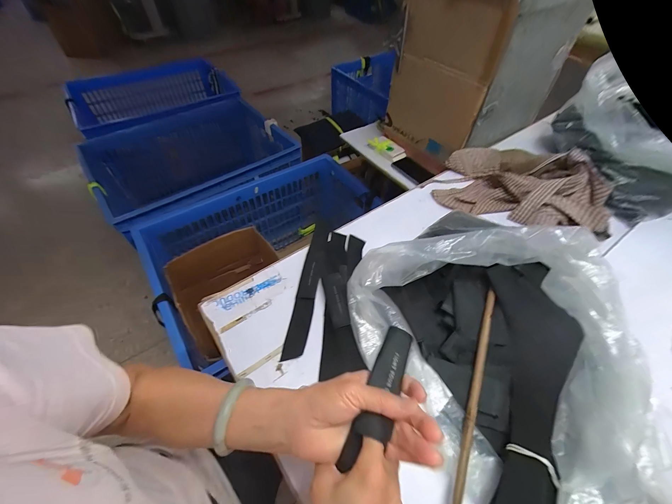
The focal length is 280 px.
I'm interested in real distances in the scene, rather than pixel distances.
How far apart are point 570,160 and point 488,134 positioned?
228mm

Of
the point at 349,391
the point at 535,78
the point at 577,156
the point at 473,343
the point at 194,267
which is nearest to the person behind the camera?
the point at 349,391

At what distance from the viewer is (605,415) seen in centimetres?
30.8

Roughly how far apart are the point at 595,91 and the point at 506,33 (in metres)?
0.33

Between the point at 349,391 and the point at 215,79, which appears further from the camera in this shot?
the point at 215,79

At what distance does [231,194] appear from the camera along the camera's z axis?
3.475 ft

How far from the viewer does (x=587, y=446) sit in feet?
1.03

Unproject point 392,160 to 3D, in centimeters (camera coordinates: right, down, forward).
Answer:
(18.1, -29.1, 89.9)

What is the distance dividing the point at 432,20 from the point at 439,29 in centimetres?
2.9

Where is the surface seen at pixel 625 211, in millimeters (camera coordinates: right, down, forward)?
(667, -93, 652)

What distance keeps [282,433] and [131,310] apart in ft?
4.77

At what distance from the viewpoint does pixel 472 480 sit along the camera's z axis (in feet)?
1.16

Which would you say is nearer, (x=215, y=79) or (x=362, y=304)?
(x=362, y=304)

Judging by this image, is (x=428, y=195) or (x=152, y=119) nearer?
(x=428, y=195)

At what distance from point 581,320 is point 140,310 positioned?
5.238 feet

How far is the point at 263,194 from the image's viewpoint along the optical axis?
3.816ft

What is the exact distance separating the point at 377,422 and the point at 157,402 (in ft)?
0.72

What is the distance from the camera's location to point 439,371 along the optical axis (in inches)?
16.50

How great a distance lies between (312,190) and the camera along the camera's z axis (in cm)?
130.9

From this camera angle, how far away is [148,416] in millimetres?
284

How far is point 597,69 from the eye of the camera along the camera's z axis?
28.02 inches

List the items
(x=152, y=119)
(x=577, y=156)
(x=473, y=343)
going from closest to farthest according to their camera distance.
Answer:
(x=473, y=343) < (x=577, y=156) < (x=152, y=119)

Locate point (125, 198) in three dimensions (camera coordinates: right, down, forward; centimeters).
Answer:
(-113.2, -28.8, 151.9)
